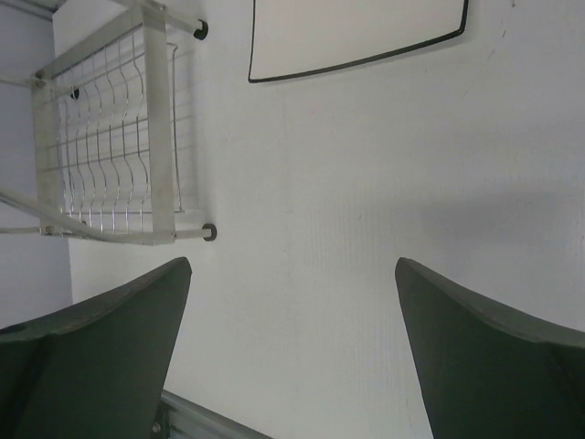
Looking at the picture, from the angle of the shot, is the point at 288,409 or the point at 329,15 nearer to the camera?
the point at 329,15

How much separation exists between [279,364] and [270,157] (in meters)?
0.235

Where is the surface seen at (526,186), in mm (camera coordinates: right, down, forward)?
(166, -27, 253)

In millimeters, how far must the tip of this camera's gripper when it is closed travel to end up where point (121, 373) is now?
75

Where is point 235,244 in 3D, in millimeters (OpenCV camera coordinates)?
(-72, 25, 441)

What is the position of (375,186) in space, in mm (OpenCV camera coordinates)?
(74, -35, 324)

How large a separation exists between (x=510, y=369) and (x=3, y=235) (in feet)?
2.932

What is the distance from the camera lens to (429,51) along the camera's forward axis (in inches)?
11.35

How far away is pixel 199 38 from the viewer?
45.5cm

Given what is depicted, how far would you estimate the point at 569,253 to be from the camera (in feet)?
0.786

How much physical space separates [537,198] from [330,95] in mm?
200

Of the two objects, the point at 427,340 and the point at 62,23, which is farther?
the point at 62,23

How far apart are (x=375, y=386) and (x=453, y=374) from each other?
266 mm

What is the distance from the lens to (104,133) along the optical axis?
62.5cm

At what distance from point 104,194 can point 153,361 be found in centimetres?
61.0

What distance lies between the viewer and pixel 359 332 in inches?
13.46

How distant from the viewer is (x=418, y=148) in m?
0.298

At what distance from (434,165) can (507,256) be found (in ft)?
0.290

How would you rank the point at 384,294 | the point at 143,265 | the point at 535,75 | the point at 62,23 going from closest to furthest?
the point at 535,75 < the point at 384,294 < the point at 143,265 < the point at 62,23

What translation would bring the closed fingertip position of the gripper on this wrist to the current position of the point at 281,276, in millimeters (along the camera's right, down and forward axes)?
(-13, 41, 248)

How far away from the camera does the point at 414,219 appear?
303mm

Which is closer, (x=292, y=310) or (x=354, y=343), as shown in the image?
(x=354, y=343)

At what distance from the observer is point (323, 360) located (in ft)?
1.214

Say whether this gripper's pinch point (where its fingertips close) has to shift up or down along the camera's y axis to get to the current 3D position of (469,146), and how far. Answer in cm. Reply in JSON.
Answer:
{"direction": "up", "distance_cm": 7.8}

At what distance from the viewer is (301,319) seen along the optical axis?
0.385 metres

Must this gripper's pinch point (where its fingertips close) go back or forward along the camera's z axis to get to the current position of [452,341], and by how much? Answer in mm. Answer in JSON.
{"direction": "back", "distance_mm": 52}

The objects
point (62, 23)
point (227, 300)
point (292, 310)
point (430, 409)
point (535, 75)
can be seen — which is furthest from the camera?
point (62, 23)
